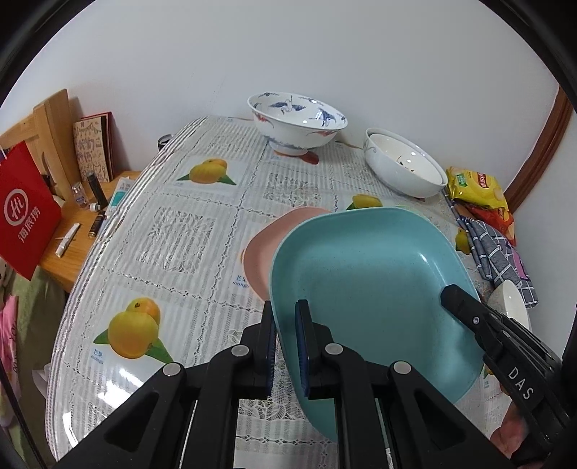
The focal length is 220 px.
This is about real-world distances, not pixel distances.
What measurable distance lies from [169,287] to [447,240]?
248mm

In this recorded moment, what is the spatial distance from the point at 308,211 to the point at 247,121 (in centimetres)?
31.4

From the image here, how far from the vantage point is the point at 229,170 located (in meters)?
0.311

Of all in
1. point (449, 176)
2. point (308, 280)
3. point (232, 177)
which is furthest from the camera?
point (449, 176)

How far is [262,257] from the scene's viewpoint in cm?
22.6

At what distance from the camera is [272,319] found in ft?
0.329

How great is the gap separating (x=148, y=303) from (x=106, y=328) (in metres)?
0.055

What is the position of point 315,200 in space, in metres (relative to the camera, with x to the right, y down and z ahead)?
(0.042, -0.072, 0.305)

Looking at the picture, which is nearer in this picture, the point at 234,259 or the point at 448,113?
the point at 234,259

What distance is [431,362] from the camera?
11.4 centimetres

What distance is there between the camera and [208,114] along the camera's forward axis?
1.386 feet

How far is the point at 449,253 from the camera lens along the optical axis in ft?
0.438

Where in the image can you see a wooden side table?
(83, 235)

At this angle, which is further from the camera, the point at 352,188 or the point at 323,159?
the point at 323,159

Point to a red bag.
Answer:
[25, 213]

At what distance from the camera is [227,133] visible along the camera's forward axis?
381 mm

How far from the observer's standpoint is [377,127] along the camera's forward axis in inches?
16.69

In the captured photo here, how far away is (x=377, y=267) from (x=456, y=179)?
46.4 cm

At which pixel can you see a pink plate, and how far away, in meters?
(268, 245), 0.233 meters

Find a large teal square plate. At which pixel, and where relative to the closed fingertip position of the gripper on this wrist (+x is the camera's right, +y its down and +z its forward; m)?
(364,284), offset (0.054, -0.012, 0.012)

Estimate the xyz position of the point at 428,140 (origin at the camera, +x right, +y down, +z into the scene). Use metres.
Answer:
(0.359, -0.279, 0.419)
